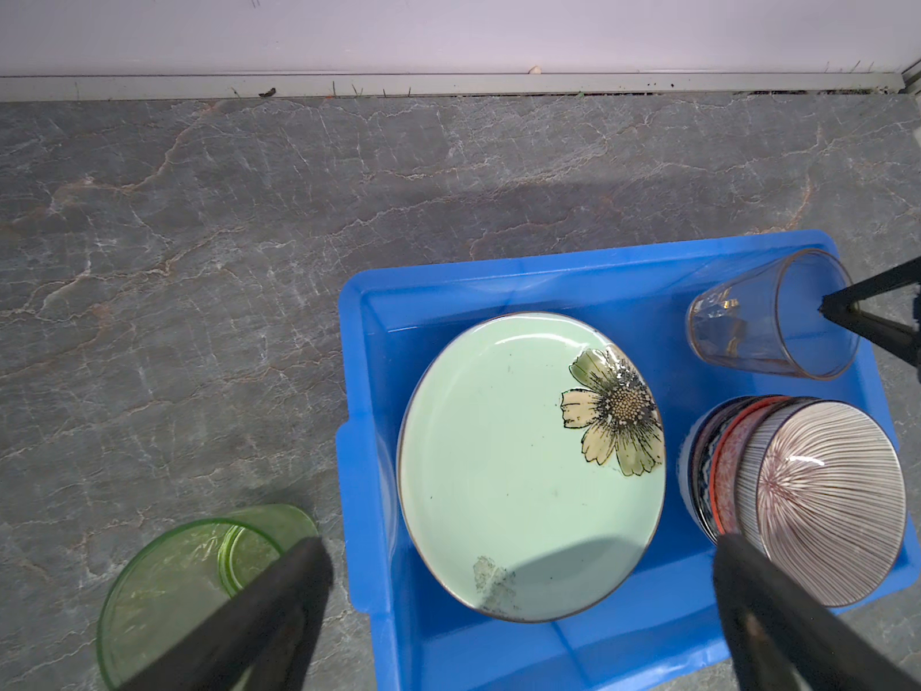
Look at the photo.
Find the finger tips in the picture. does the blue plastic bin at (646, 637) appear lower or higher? Lower.
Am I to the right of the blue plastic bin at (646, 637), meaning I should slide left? No.
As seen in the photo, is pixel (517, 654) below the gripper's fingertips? Yes.
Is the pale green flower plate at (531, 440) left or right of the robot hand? Right.
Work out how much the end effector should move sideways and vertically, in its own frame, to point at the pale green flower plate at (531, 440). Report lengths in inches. 0.6 in right, 4.2 in down.
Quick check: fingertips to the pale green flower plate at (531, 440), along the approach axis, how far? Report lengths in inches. 6.6 in.
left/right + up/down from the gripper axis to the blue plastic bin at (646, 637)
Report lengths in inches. 3.3 in right, 7.0 in down.
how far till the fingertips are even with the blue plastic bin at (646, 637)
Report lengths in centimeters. 7.7 cm.
